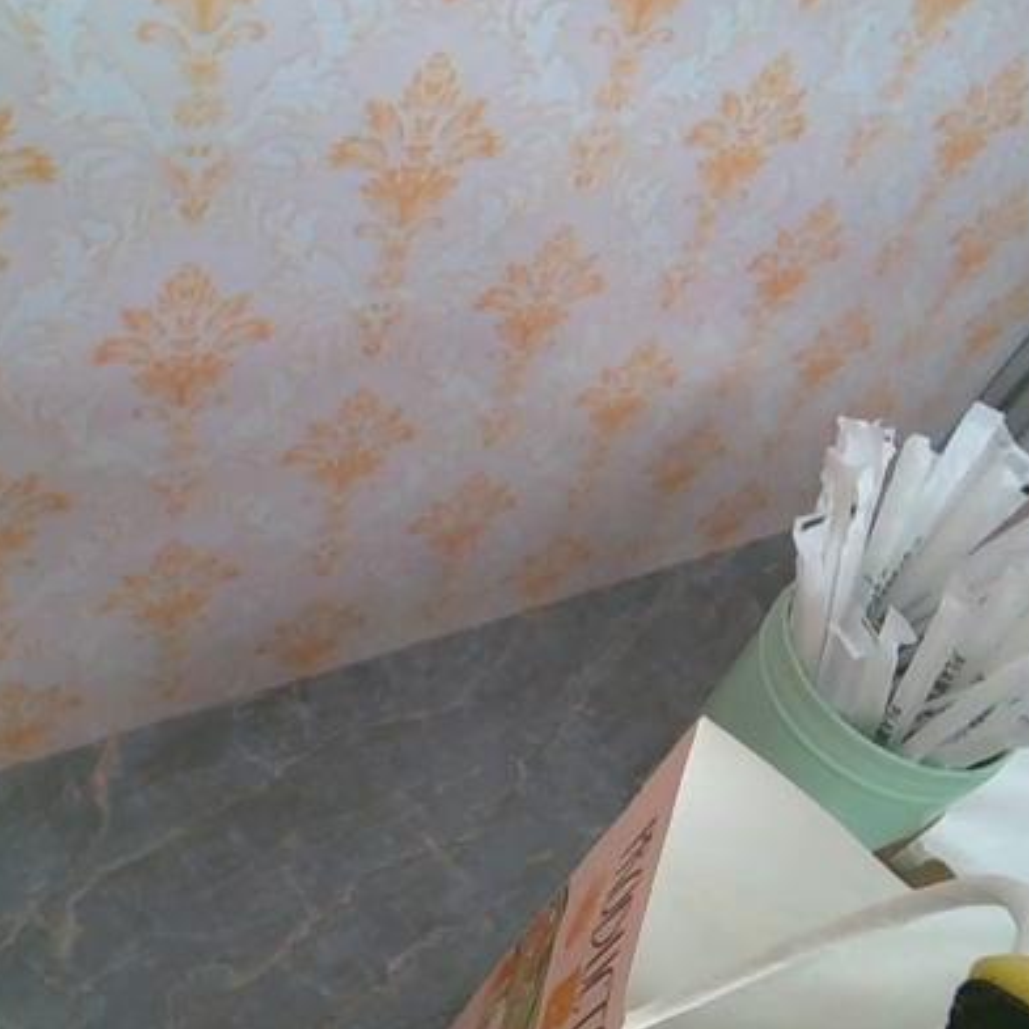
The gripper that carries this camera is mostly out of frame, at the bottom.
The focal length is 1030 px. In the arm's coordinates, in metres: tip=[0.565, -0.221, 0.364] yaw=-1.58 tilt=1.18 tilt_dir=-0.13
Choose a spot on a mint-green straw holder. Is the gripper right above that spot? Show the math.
Mint-green straw holder: at (881, 794)
Where the gripper would land: below the image
Offset right in the image: about 0.228 m
Offset up in the image: about 0.173 m
Image right, in the arm's axes = (cos(yaw), sin(yaw)) = (cos(-1.58), sin(-1.58)) = (-0.009, -1.000)
Image up, in the arm's axes = (-sin(yaw), cos(yaw)) = (1.000, -0.009)
Move = offset right * image right + offset up * image up = 0.228 * (-0.009, -1.000) + 0.173 * (1.000, -0.009) = (0.171, -0.230) m
Target = tip + move = (0.565, -0.221) + (0.171, -0.230) = (0.736, -0.451) m
Length of the move = sqrt(0.171^2 + (-0.230)^2) = 0.287 m
Lined up (within 0.02 m)? 0.287 >= 0.02, so no
